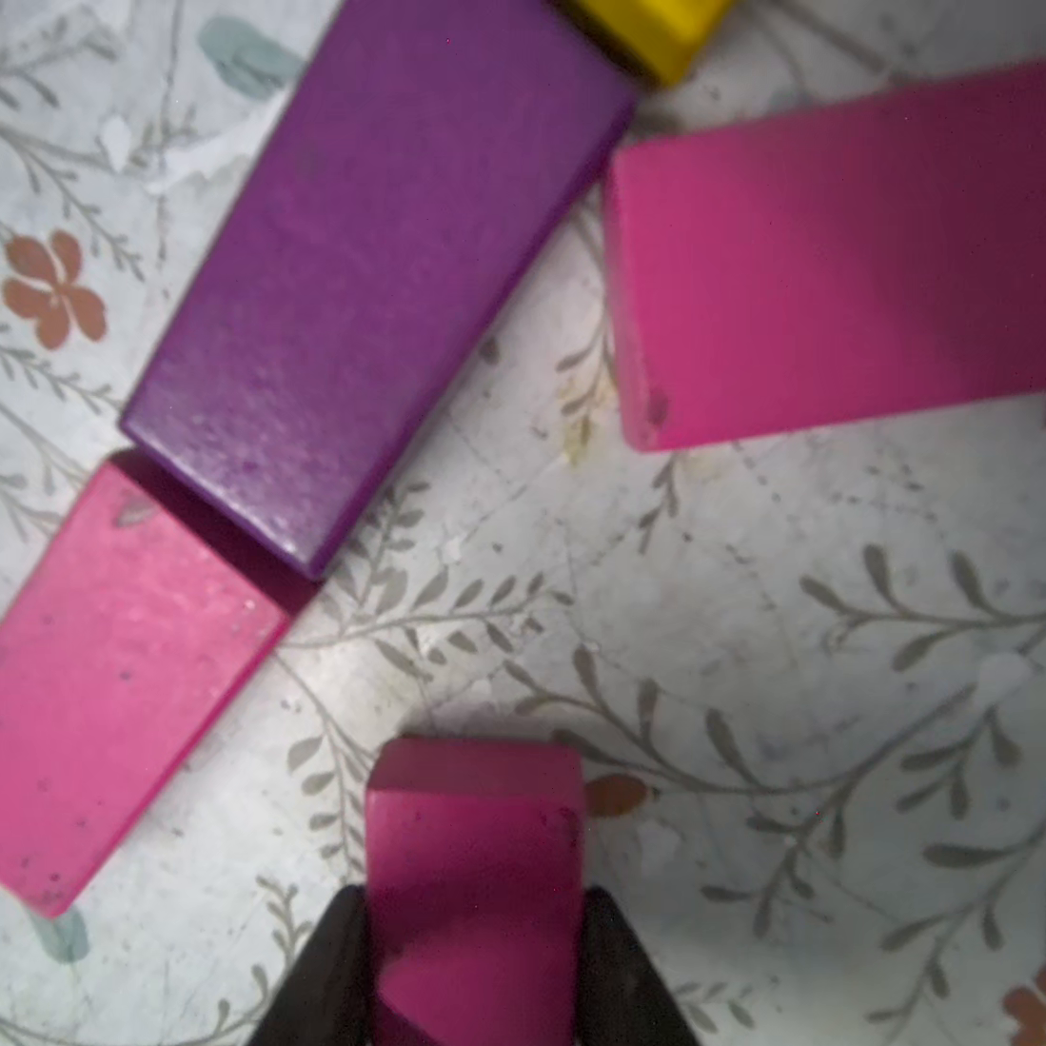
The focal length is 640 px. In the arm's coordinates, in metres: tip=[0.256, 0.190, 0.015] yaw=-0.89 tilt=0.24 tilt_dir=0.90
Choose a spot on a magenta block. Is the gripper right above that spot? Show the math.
Magenta block: pixel (473, 820)
Going straight down, the gripper lands at: (483, 925)
Gap right in the picture ≈ -0.001 m
Gap up in the picture ≈ 0.024 m
Picture right, in the arm's axes = (cos(yaw), sin(yaw)) = (cos(-0.89), sin(-0.89)) = (0.629, -0.777)
Picture up, in the arm's axes = (-sin(yaw), cos(yaw)) = (0.777, 0.629)
Move = gap right × picture right + gap up × picture up = -0.001 × (0.629, -0.777) + 0.024 × (0.777, 0.629) = (0.018, 0.016) m
New position = tip + move = (0.256, 0.190) + (0.018, 0.016) = (0.274, 0.206) m
Distance to move = √(0.018² + 0.016²) = 0.024 m
Lined up (within 0.02 m)? 0.024 ≥ 0.02, so no
